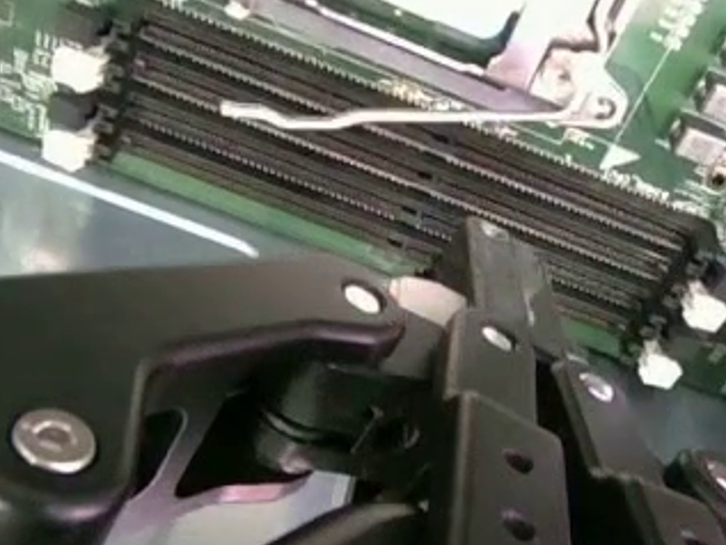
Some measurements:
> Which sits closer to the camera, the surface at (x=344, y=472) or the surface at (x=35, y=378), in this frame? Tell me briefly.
The surface at (x=35, y=378), I think.
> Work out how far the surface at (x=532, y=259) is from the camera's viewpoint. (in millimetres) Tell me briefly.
151mm, roughly.
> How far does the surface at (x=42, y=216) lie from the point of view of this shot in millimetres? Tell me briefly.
Maybe 214mm.
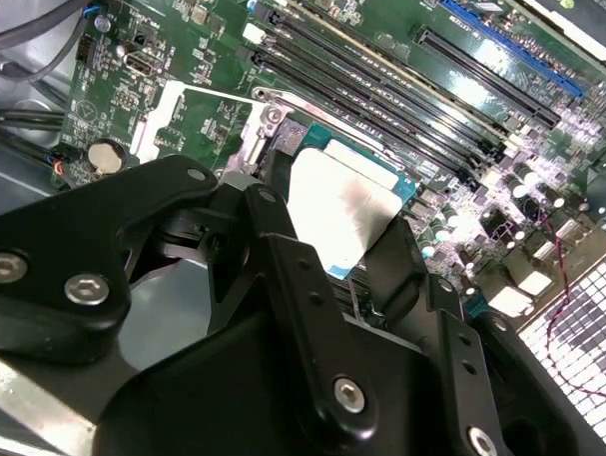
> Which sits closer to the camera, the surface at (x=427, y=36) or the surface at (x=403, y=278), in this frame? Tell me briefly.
The surface at (x=403, y=278), I think.
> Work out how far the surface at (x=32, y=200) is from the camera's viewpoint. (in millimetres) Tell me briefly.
242mm, roughly.
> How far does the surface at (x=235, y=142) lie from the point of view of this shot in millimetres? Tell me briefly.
Maybe 235mm.
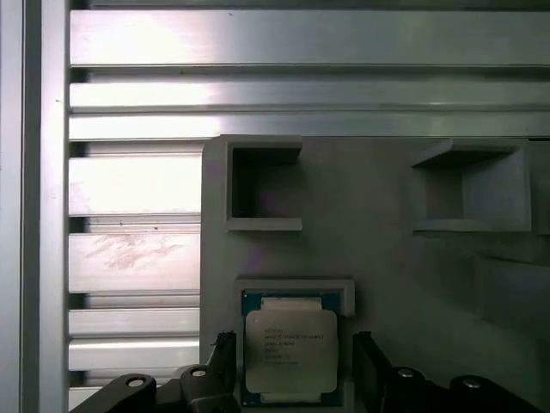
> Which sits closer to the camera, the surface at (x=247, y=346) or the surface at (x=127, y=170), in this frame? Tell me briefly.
The surface at (x=247, y=346), I think.
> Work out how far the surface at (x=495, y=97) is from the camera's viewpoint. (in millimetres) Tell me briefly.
186mm, roughly.
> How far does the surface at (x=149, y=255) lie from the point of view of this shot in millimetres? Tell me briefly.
Maybe 178mm.
